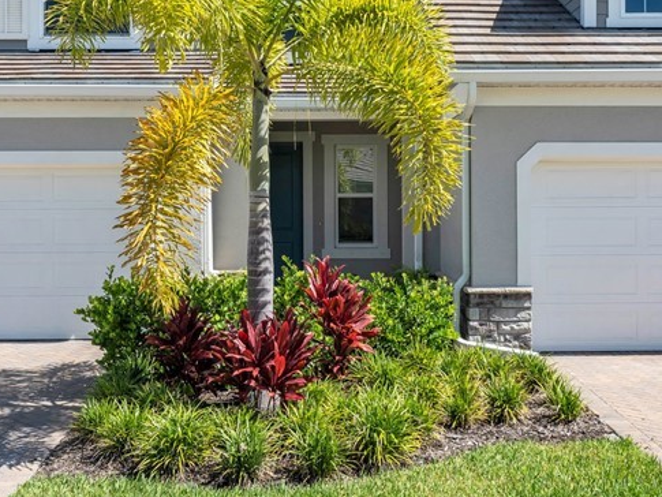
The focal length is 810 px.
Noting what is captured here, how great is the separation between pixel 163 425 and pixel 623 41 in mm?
7821

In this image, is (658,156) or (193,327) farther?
(658,156)

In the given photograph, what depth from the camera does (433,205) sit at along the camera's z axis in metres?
7.07

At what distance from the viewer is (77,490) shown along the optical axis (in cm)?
566

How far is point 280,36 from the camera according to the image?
23.6ft

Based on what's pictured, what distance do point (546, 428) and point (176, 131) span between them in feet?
13.3

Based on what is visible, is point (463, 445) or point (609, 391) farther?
point (609, 391)

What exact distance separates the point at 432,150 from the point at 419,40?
1015mm

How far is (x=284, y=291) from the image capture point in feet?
30.2

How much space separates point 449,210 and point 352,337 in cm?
288

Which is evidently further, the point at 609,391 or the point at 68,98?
the point at 68,98

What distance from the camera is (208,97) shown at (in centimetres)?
652

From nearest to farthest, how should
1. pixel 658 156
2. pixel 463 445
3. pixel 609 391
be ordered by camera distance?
pixel 463 445 < pixel 609 391 < pixel 658 156

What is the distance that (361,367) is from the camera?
789 cm

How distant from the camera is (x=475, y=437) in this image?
6906mm

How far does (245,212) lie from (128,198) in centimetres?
467

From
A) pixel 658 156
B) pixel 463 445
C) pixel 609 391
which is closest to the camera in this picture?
pixel 463 445

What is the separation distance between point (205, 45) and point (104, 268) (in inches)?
185

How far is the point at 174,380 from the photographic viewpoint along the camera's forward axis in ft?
25.0

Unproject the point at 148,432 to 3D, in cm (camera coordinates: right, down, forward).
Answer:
(-139, 139, 623)

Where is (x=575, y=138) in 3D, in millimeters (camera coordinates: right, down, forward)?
(3011, -1363, 9879)

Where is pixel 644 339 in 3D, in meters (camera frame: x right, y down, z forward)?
(3.97, 1.14, 10.27)

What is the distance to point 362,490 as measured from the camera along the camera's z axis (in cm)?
573
